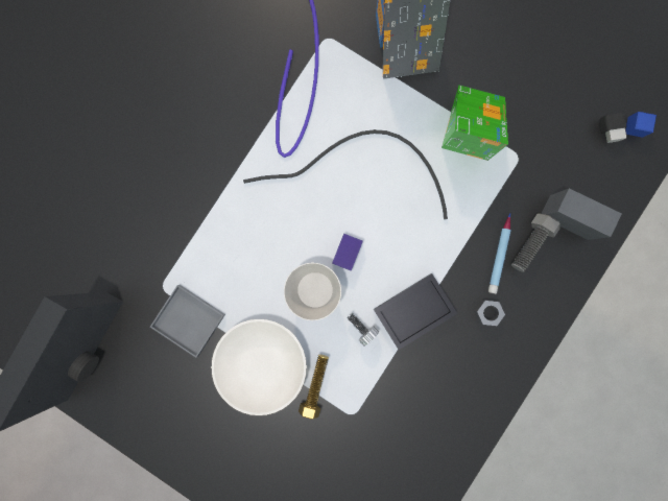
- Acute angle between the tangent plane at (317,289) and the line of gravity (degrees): 90
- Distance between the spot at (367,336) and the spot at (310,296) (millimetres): 96
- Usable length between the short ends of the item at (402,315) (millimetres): 81
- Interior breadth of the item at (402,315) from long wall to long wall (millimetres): 51
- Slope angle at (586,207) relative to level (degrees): 0
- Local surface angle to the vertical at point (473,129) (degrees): 52
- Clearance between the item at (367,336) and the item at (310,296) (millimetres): 28
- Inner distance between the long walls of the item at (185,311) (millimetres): 65
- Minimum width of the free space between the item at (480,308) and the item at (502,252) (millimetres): 10
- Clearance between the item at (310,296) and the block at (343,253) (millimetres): 14
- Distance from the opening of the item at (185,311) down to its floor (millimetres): 9
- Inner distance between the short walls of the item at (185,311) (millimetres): 74
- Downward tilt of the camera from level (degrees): 87
